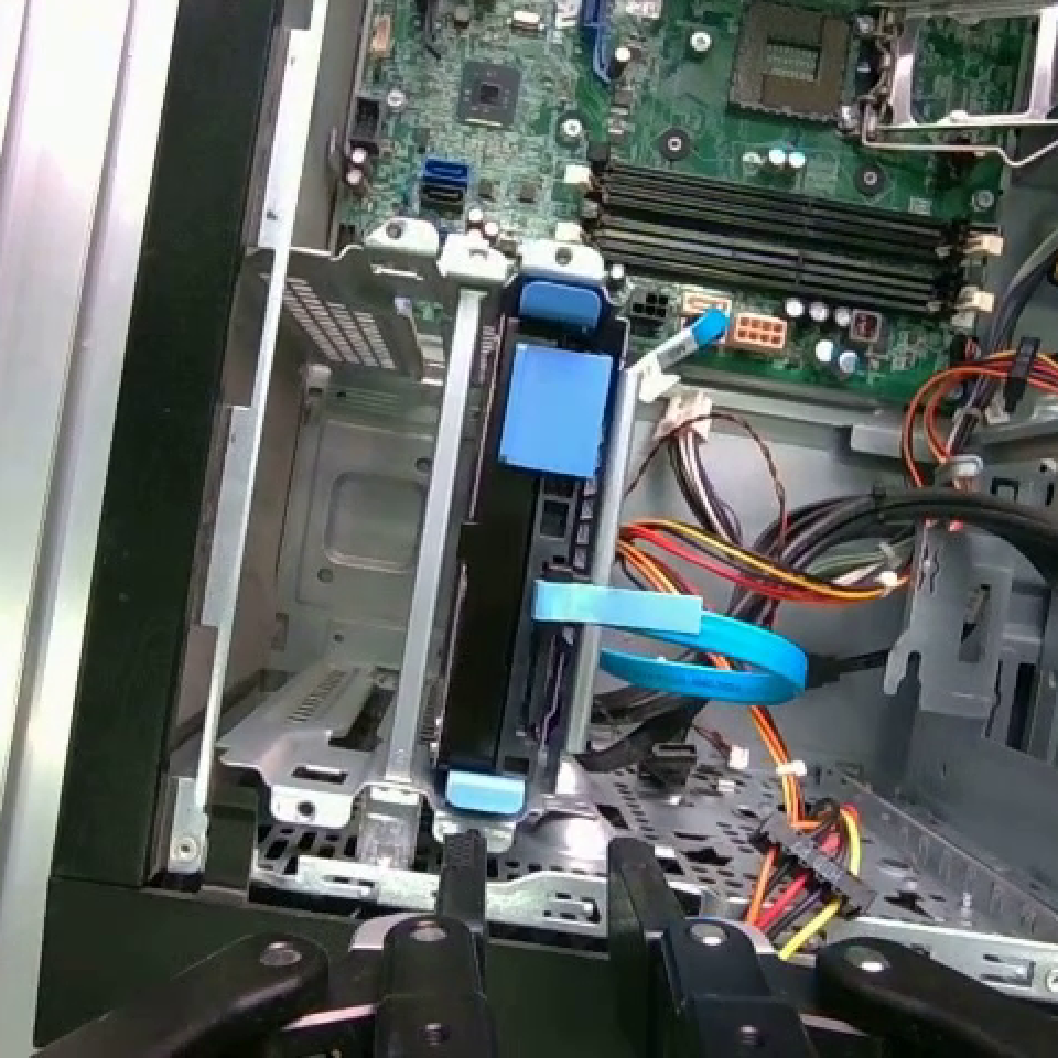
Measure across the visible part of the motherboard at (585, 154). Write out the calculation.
Physical size: about 24.2 cm
Edges: (351, 115), (992, 222)
Size in pixels = sqrt((992 - 351)^2 + (222 - 115)^2) = 650 px
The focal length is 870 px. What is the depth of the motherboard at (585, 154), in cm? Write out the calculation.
Distance = focal length * physical size / size in pixels = 870 * 24.2 / 650 = 32.4 cm
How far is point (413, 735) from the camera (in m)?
0.19
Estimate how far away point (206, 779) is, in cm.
17.5
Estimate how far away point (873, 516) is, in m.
0.29
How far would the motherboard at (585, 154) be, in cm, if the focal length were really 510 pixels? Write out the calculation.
Distance = focal length * physical size / size in pixels = 510 * 24.2 / 650 = 19.0 cm
